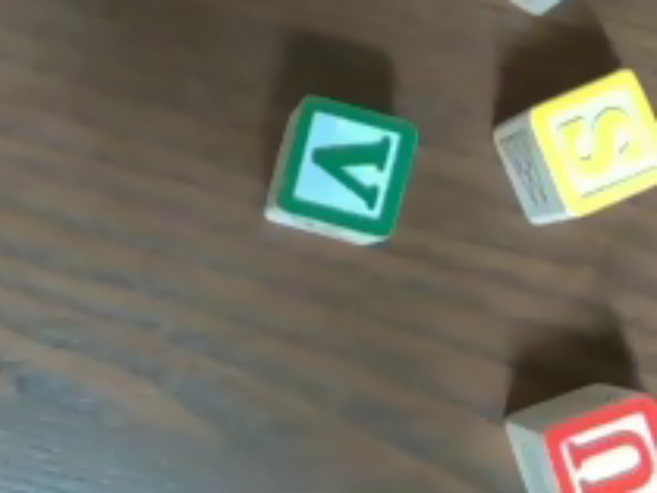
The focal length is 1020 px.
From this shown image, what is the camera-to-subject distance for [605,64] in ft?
1.003

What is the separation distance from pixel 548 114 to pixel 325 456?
4.30 inches

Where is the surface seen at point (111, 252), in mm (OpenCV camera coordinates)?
(-61, 2, 280)

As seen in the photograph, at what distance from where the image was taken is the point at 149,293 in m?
0.281

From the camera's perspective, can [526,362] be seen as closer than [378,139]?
No

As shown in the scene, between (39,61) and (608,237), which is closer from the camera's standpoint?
(39,61)

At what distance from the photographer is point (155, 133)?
0.284m

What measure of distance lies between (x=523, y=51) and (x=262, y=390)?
0.399 feet

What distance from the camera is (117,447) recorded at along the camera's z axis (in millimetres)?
277

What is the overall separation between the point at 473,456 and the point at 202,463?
0.076m

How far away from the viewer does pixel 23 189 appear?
277mm

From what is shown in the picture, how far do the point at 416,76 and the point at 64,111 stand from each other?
0.100 m

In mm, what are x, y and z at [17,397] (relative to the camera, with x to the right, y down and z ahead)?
(-87, 42, 274)

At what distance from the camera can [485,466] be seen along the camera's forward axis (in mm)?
293

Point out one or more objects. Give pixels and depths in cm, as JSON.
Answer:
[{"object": "green block", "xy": [344, 171], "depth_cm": 26.1}]

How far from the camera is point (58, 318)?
0.908ft

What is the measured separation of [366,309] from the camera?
0.291 meters
